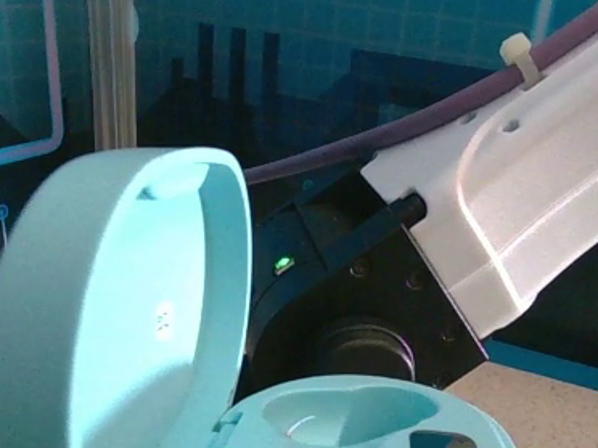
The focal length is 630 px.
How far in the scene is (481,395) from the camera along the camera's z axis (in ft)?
1.96

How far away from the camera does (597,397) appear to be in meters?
0.61

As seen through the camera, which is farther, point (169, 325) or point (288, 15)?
point (288, 15)

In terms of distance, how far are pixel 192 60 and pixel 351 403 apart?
29.13 inches

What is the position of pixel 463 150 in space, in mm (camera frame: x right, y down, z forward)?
(47, -21, 178)

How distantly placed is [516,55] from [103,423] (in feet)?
0.54

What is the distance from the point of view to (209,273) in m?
0.10

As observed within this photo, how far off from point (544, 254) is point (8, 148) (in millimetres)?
671

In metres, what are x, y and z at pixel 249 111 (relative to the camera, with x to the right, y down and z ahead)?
(-0.057, -0.133, 0.770)

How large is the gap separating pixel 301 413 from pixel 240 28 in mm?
707

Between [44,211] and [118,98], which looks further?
[118,98]

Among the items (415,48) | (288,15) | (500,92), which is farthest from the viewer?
(288,15)

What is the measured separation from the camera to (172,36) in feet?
2.56

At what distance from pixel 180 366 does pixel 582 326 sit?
2.216 ft

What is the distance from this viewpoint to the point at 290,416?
0.280ft

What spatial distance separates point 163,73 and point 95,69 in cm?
8.2

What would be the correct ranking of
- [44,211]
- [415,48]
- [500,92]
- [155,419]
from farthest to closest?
[415,48]
[500,92]
[155,419]
[44,211]

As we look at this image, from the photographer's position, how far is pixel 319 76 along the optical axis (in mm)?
721

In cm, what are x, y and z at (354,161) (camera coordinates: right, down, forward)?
(1.9, -2.1, 21.5)

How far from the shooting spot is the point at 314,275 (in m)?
0.17

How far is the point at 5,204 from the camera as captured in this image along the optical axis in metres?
0.73

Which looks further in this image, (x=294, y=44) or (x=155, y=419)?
(x=294, y=44)

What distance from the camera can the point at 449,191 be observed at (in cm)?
17.1
